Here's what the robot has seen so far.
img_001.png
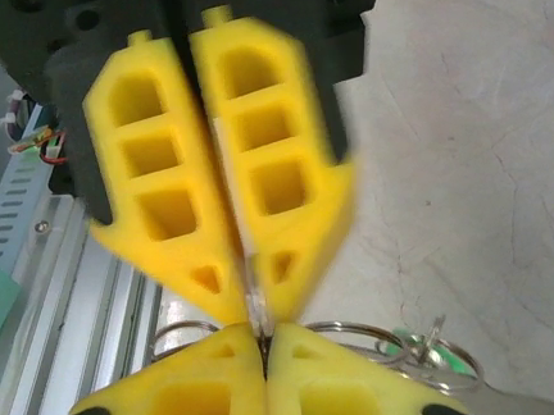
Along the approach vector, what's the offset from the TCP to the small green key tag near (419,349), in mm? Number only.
136
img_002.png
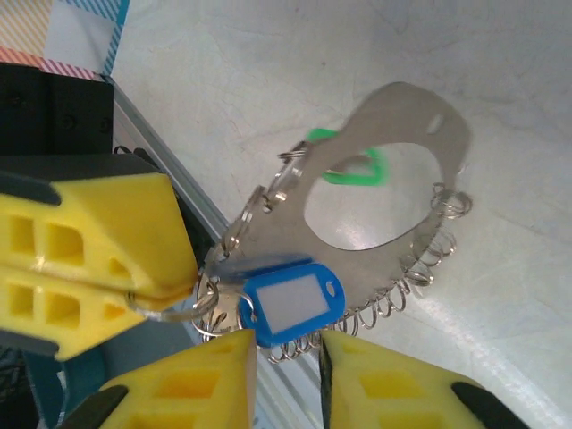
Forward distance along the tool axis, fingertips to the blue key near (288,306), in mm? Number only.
14
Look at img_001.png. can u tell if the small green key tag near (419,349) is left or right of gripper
right
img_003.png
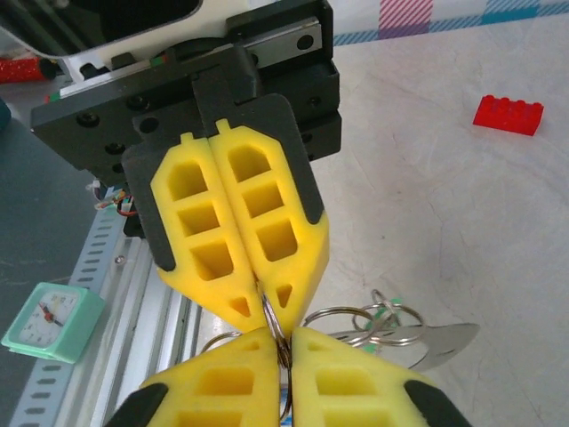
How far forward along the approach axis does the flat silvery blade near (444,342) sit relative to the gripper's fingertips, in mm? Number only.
130
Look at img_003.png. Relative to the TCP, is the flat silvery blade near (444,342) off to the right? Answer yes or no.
yes
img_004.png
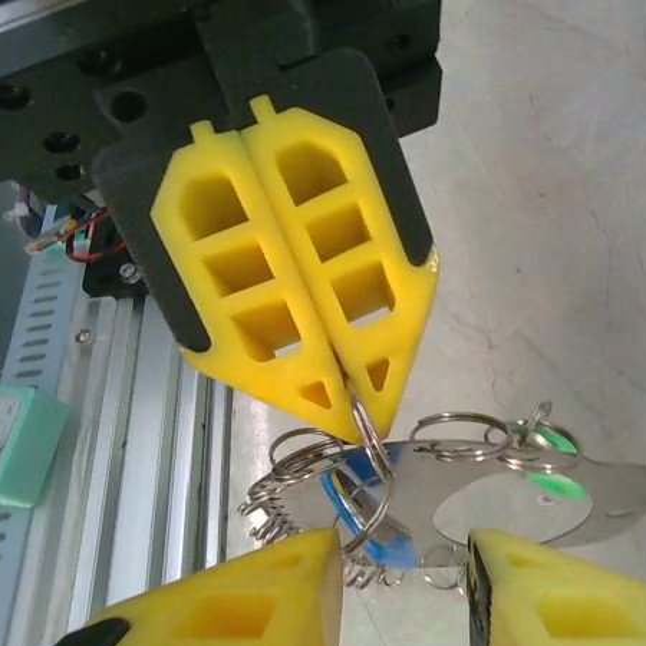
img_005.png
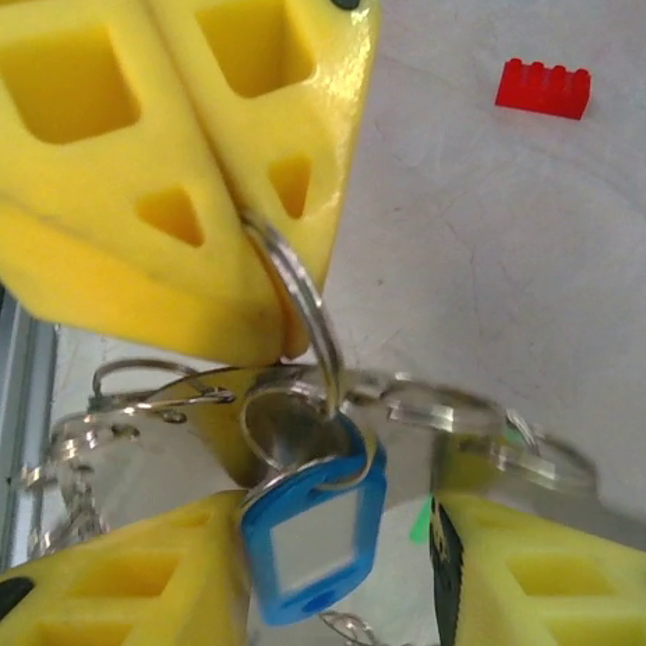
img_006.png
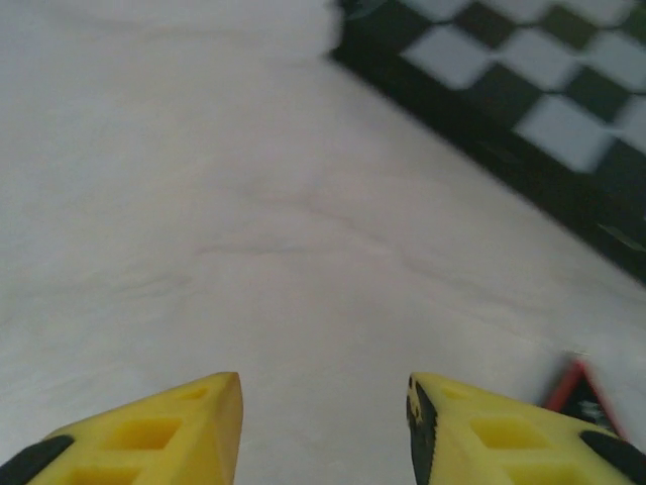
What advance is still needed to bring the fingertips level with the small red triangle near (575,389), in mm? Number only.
75
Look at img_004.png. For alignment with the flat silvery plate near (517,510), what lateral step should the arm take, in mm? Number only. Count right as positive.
+58
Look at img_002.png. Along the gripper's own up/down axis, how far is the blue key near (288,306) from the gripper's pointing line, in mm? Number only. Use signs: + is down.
-3
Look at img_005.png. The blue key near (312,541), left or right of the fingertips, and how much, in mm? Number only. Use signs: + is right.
-5
